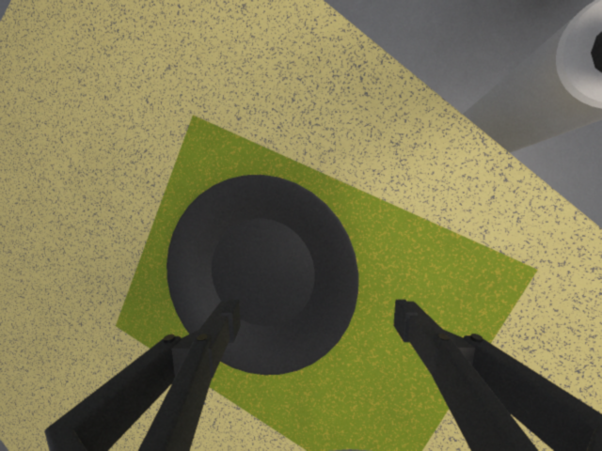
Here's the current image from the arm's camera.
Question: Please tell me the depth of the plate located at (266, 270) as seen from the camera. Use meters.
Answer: 0.279 m

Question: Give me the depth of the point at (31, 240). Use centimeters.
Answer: 35.6 cm

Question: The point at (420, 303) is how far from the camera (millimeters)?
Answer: 251 mm

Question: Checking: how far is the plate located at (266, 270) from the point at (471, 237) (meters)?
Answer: 0.209 m

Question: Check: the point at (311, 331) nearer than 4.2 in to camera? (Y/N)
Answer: N

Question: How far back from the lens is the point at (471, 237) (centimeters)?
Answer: 23.9 cm

